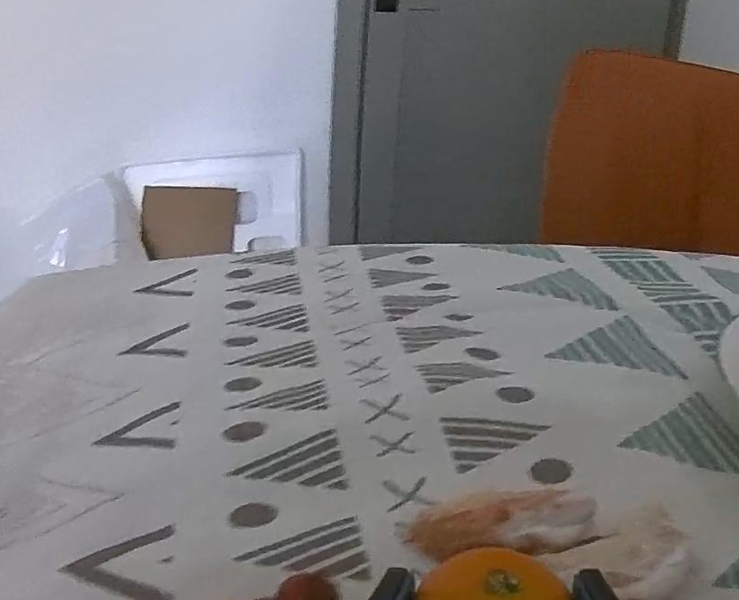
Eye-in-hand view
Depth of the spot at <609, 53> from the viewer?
~75.2cm.
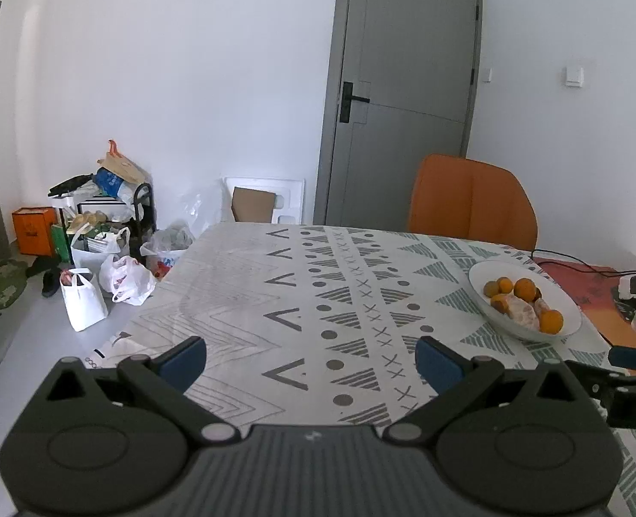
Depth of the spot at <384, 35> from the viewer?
~144.6cm.
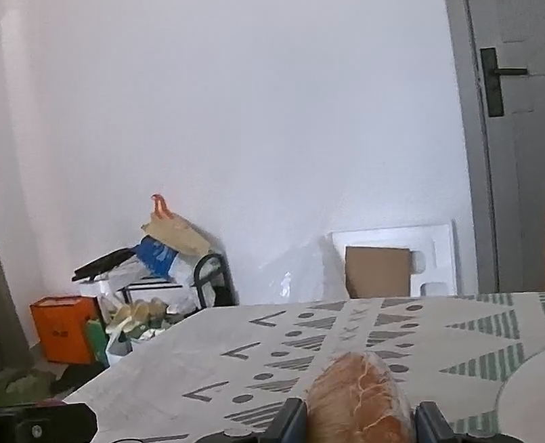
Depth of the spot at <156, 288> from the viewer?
~210.4cm.
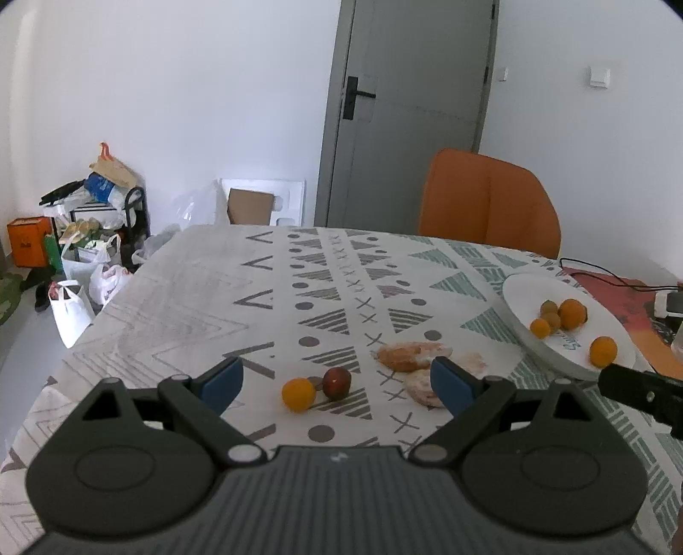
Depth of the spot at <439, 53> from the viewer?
~132.7cm.
